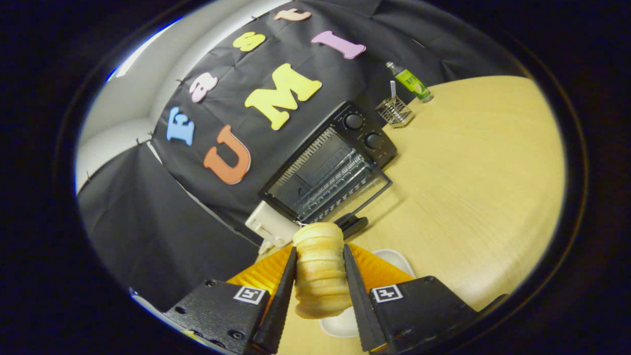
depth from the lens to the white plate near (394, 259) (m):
0.17
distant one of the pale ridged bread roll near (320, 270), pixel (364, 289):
pale ridged bread roll near (320, 270)
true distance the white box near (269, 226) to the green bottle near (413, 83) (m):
0.70
